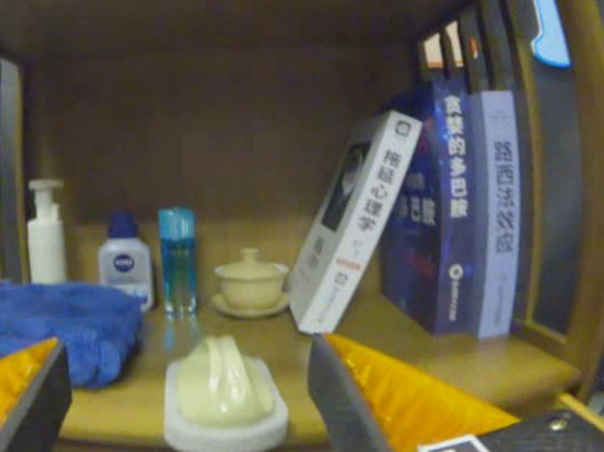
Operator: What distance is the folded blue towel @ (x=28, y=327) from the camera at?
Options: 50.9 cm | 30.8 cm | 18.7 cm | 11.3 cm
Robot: 30.8 cm
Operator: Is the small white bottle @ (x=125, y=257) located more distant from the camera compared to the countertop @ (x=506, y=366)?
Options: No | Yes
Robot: Yes
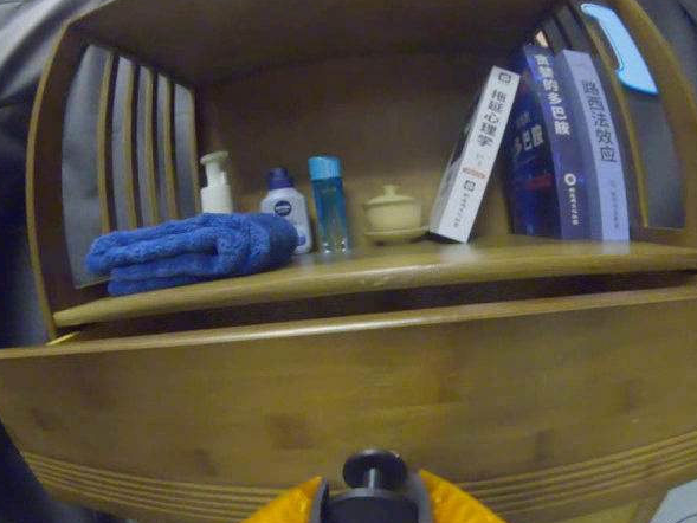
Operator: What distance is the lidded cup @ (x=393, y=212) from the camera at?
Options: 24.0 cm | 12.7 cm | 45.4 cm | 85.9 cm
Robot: 45.4 cm
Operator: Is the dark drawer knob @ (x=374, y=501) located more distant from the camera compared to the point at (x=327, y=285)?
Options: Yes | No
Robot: No
